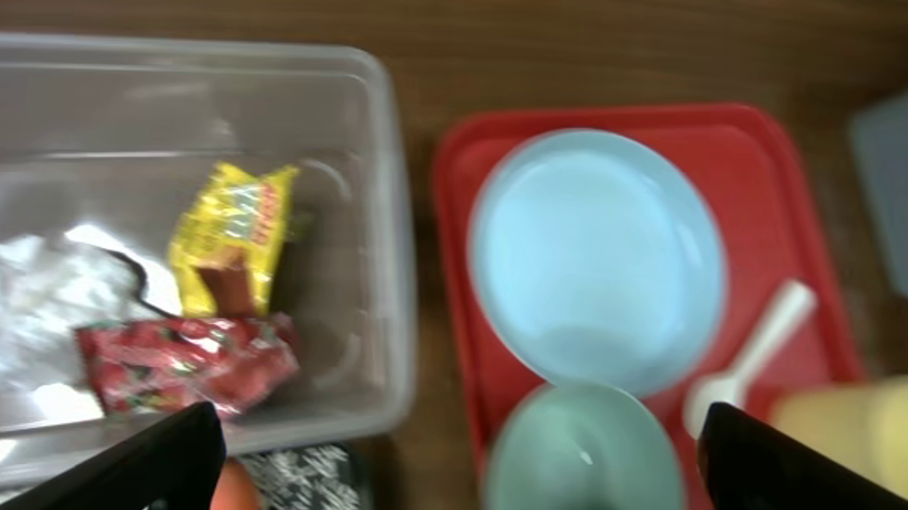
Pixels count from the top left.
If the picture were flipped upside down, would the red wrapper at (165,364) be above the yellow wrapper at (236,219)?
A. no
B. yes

B

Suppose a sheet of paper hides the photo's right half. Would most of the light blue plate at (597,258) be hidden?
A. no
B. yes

B

